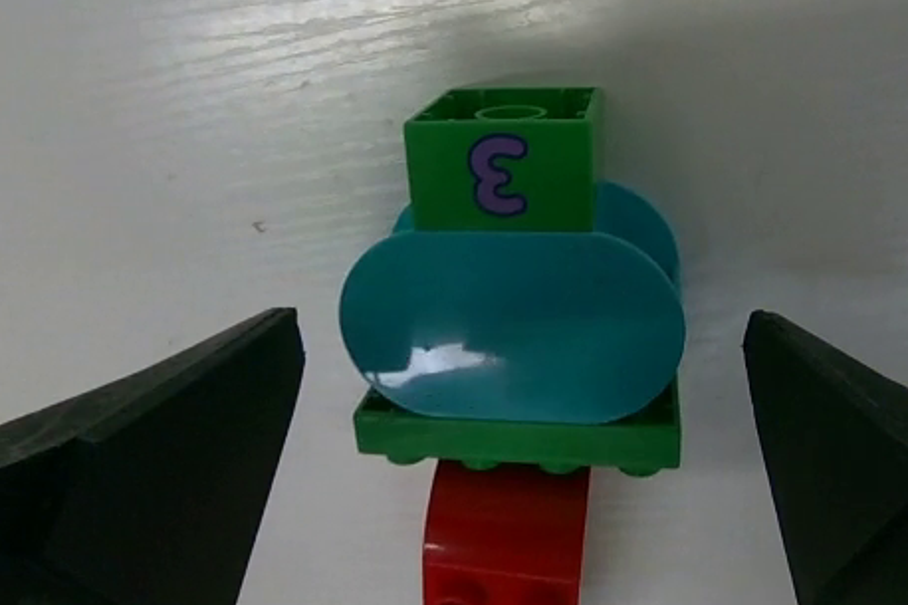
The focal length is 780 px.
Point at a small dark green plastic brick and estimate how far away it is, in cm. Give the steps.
Location: (637, 445)
Opposite edges: (358, 437), (679, 428)
Apparent size = √((679 - 358)² + (437 - 428)²) = 321 px
Actual size ≈ 6.2 cm
Distance from the camera = focal length × actual size / apparent size = 780 × 6.2 / 321 = 15.1 cm
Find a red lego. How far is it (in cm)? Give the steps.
Location: (504, 534)
Opposite edges: (424, 574), (576, 587)
Apparent size = √((576 - 424)² + (587 - 574)²) = 153 px
Actual size ≈ 3.0 cm
Distance from the camera = focal length × actual size / apparent size = 780 × 3.0 / 153 = 15.3 cm
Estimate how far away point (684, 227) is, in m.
0.161
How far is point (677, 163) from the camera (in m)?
0.157
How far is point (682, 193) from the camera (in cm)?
15.9
